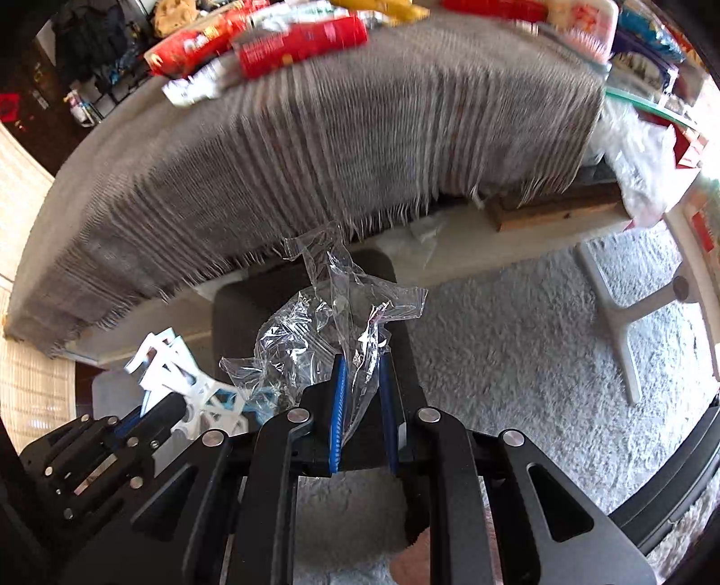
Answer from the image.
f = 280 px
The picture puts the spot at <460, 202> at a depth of 9.9 inches.
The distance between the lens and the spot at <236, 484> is 2.4 inches.
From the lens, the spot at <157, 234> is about 7.1 inches away.
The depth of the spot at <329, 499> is 14.9 inches.
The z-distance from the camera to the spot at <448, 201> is 9.8 inches.
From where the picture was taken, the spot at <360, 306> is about 4.7 inches away.
